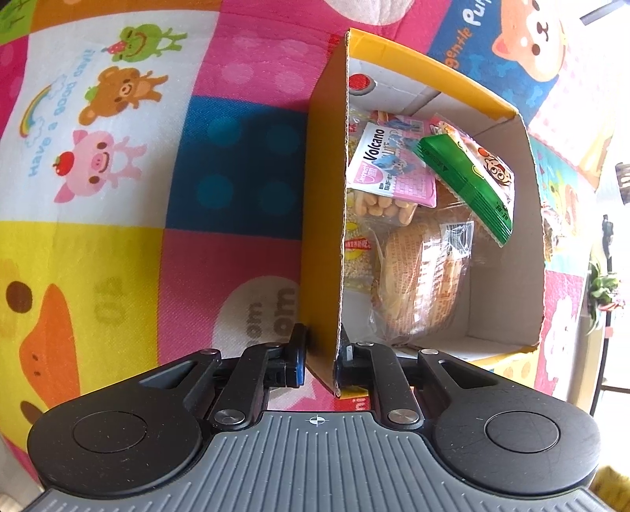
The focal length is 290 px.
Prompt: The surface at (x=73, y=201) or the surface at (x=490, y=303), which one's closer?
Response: the surface at (x=73, y=201)

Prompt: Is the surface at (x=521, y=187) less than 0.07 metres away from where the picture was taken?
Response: no

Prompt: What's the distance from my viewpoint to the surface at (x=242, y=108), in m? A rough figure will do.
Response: around 0.18 metres

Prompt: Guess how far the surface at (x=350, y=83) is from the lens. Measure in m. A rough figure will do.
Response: around 0.16 metres

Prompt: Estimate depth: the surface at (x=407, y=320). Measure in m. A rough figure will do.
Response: around 0.16 metres

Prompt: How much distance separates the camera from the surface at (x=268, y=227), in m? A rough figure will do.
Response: around 0.18 metres

